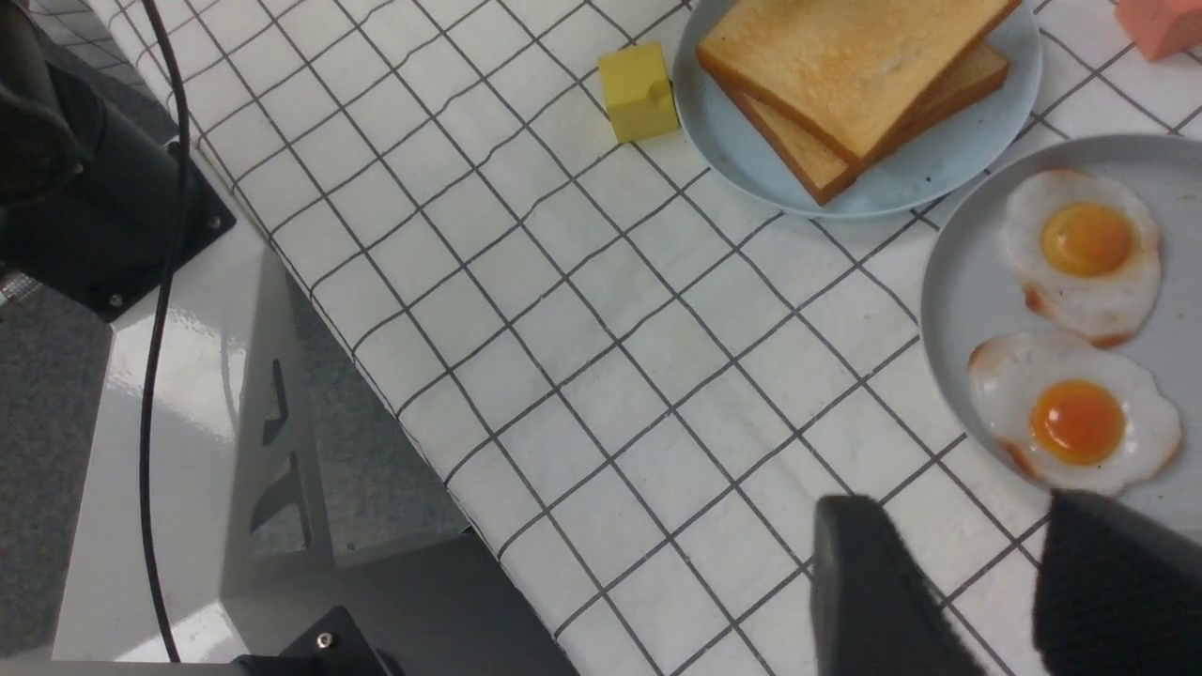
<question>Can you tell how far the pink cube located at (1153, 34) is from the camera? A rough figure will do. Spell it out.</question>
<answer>forty-two centimetres</answer>
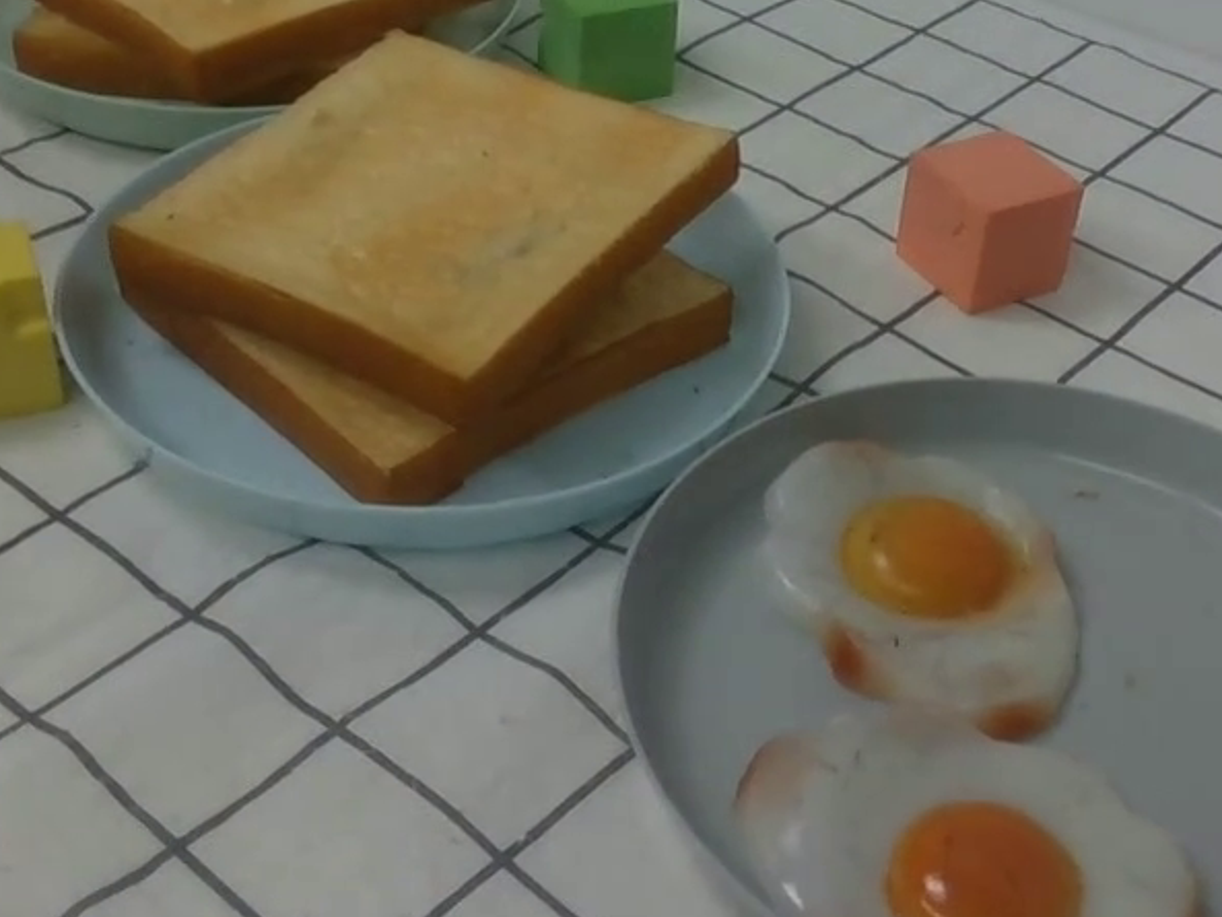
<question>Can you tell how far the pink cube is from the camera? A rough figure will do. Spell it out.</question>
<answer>fifty-one centimetres</answer>
